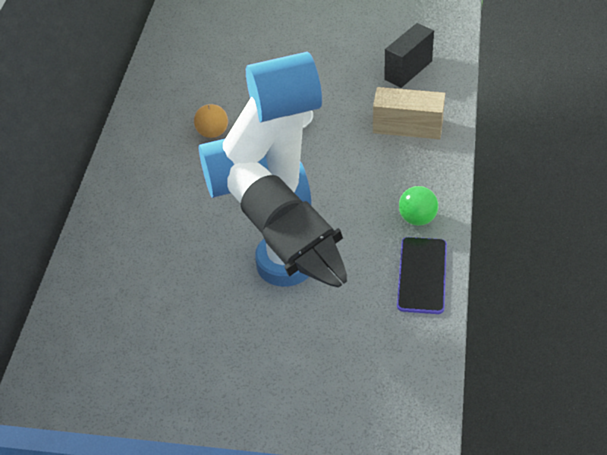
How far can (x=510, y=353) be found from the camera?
245.2cm

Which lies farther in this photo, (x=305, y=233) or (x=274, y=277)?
(x=274, y=277)

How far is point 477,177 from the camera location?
9.353ft

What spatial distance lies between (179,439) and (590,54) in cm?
217.6

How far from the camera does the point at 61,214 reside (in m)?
1.84

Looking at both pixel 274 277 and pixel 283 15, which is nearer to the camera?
pixel 274 277

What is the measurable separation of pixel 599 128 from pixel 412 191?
4.670ft

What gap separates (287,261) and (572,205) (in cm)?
165.1

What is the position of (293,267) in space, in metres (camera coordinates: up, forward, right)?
(-0.050, 1.300, -0.013)

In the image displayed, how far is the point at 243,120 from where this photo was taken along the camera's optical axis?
135.5 cm

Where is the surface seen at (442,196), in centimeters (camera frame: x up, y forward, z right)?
(5.4, 180.5, 24.5)

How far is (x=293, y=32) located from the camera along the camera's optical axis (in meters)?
2.14

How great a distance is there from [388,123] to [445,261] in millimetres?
330

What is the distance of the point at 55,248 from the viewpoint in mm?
1764

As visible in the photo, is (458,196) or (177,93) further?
(177,93)

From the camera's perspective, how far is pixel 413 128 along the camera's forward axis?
74.66 inches

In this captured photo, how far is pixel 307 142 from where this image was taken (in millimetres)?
1913
